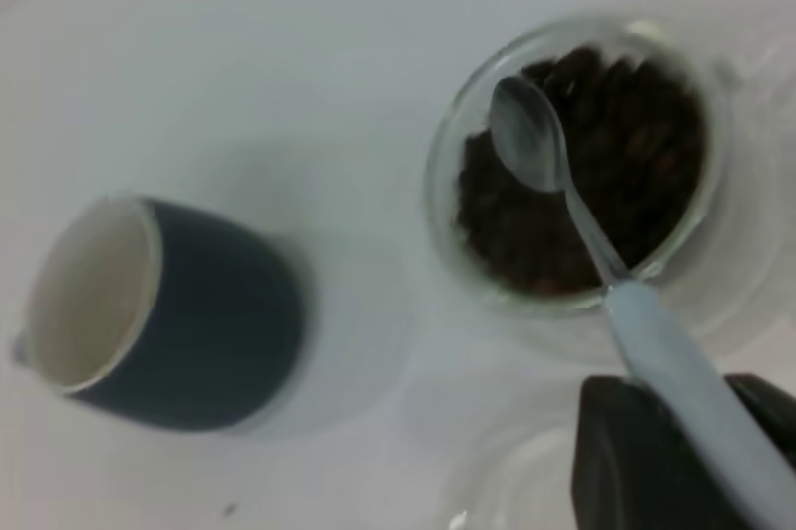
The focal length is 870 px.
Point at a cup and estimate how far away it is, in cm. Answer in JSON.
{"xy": [163, 314], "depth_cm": 31.9}
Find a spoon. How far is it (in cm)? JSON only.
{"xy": [727, 454], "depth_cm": 11.8}
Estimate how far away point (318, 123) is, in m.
0.418
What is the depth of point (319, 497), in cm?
34.9
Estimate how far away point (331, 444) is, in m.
0.354
